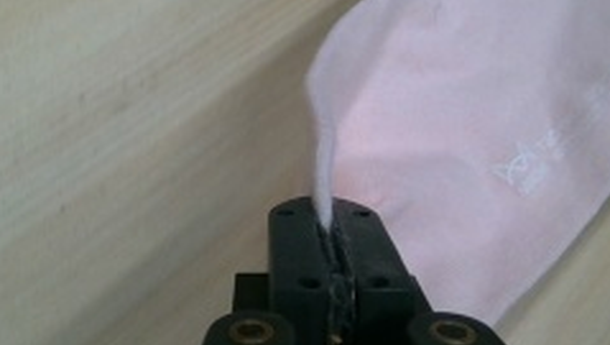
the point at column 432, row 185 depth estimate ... 14.1 cm
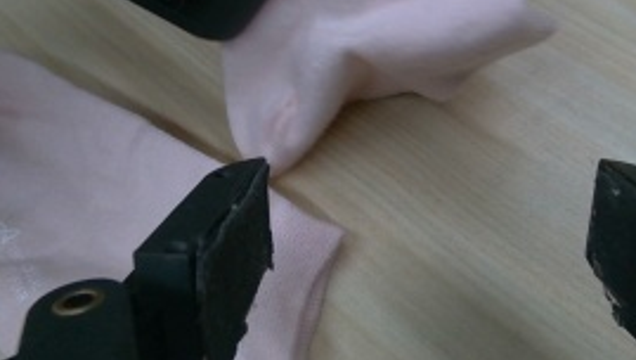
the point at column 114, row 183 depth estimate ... 17.1 cm
